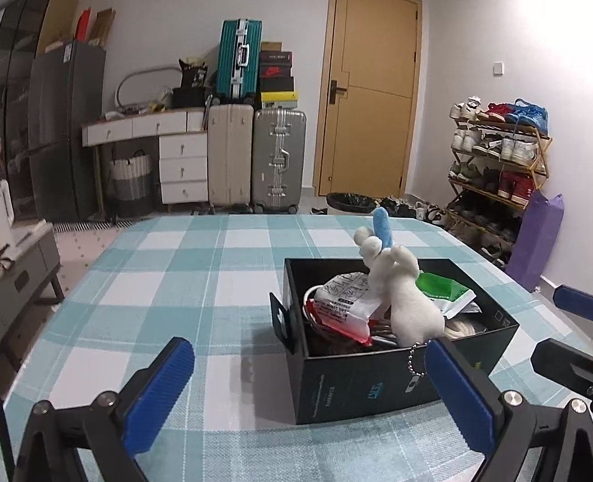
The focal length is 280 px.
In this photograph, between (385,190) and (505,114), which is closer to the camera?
(505,114)

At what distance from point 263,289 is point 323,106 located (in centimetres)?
220.9

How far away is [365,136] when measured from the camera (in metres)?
2.326

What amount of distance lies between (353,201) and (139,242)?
1.178 metres

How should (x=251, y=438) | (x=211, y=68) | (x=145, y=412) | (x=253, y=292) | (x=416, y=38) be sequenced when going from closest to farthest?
(x=145, y=412)
(x=251, y=438)
(x=253, y=292)
(x=211, y=68)
(x=416, y=38)

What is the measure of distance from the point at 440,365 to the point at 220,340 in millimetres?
203

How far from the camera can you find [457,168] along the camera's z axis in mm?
1555

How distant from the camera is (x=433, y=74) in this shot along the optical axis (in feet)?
6.520

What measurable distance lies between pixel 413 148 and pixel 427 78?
2.430 ft

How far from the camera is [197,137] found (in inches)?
66.04

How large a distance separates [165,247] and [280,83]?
1.717 m

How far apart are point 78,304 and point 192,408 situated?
0.214m

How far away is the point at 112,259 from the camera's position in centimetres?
35.9

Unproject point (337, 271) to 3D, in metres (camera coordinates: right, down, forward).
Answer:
(0.037, 0.027, 0.250)

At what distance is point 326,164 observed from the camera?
238.8 centimetres

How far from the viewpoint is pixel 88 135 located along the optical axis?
1.459 m

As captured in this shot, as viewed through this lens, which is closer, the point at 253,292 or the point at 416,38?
the point at 253,292

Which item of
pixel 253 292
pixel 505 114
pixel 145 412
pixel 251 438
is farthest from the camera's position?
pixel 505 114

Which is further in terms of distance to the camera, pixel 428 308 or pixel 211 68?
pixel 211 68

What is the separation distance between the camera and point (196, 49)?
5.614 feet

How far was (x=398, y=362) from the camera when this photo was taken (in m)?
0.147

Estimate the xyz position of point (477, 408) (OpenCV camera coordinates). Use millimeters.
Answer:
(54, 50, 58)

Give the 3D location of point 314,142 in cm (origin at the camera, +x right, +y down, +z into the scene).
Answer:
(14.6, -85.3, 228.3)
